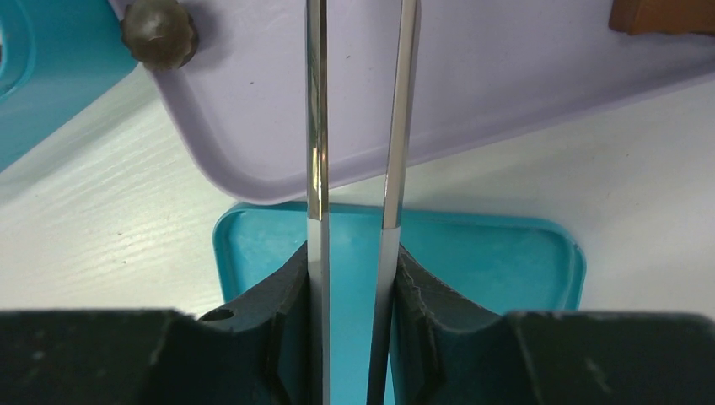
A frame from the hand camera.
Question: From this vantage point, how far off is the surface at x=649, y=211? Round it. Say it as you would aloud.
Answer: sixteen centimetres

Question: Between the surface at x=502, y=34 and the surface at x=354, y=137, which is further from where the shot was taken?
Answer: the surface at x=354, y=137

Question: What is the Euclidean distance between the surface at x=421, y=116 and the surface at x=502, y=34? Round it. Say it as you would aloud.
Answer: four centimetres

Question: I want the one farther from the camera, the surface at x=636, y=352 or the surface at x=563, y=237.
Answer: the surface at x=563, y=237

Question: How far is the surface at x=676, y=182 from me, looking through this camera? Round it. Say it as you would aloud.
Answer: fifteen centimetres

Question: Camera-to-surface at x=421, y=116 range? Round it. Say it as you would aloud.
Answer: sixteen centimetres

